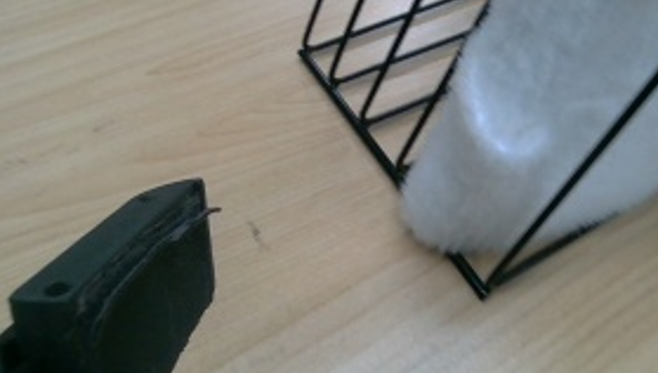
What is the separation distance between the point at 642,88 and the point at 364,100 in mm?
141

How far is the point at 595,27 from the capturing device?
0.138 meters

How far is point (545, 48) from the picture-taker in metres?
0.146

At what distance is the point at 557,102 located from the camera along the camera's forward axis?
15.1cm

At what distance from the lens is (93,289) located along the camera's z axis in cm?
6.5

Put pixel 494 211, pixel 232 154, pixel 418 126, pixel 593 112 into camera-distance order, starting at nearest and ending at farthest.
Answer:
1. pixel 593 112
2. pixel 494 211
3. pixel 418 126
4. pixel 232 154

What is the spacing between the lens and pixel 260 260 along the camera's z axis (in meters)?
0.207

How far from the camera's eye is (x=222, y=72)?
273mm

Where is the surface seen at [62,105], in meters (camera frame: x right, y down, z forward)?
(-0.130, -0.040, 0.266)

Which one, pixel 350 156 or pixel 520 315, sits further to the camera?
pixel 350 156

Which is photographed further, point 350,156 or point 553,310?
point 350,156

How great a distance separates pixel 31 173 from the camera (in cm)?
24.2

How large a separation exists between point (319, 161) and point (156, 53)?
119 millimetres

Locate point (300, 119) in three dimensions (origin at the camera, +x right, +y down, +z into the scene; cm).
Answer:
(-1.3, -3.2, 24.9)

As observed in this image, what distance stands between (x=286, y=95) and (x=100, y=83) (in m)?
0.097

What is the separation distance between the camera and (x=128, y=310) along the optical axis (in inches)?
2.81

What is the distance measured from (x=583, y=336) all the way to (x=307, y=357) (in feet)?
0.325
